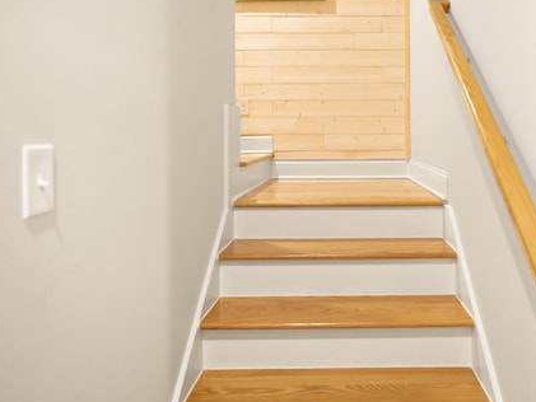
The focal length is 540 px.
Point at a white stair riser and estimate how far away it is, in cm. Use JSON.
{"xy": [338, 349], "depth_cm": 185.4}
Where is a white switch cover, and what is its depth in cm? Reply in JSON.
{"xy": [37, 180], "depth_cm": 98.9}
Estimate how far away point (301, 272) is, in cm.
207.7
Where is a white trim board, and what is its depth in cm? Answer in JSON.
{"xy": [340, 169], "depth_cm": 355.2}
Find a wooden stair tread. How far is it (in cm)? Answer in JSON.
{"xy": [338, 313], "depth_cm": 190.4}
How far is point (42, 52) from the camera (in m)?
1.016
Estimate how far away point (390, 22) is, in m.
3.702
